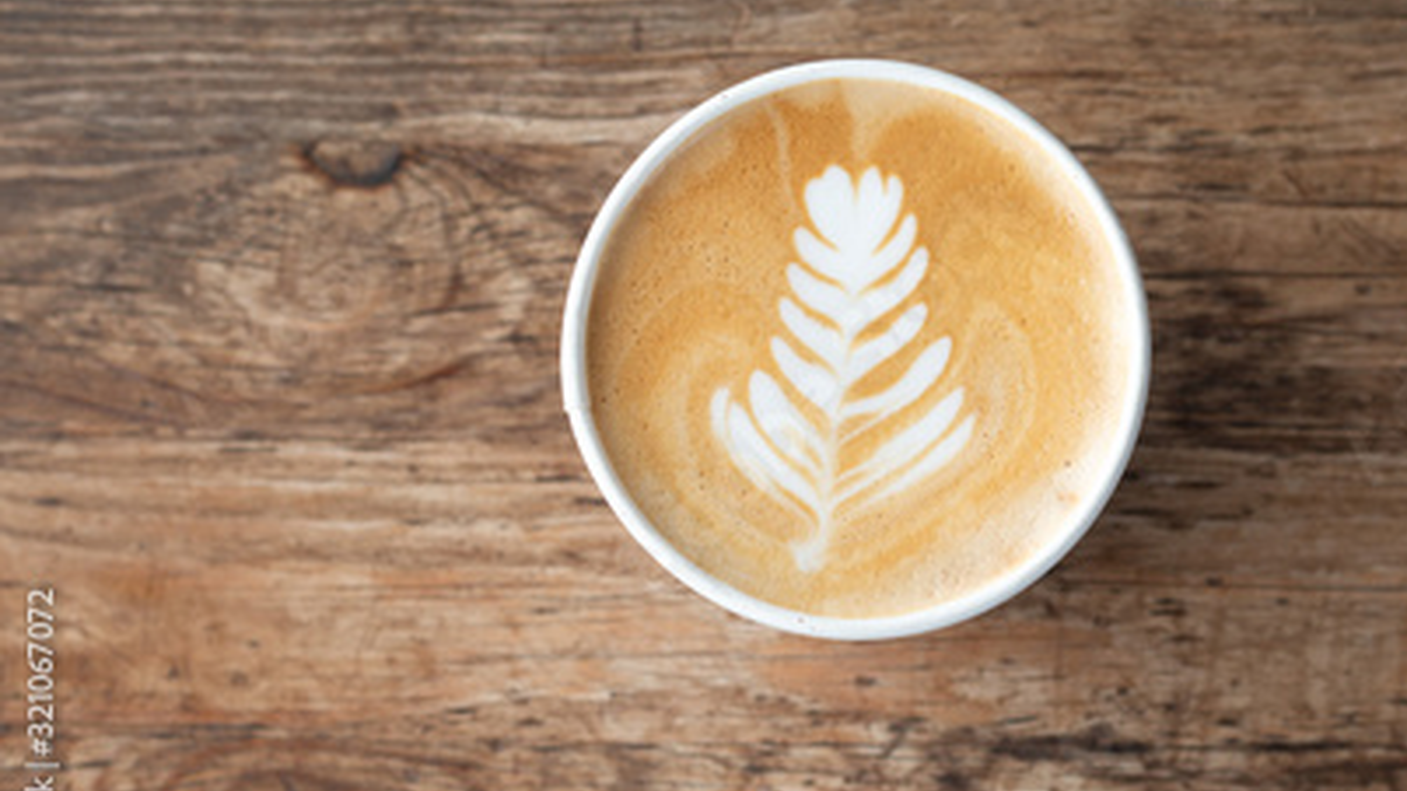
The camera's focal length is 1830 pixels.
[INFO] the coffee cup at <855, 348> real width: 8.9 cm
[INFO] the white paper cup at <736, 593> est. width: 8.7 cm
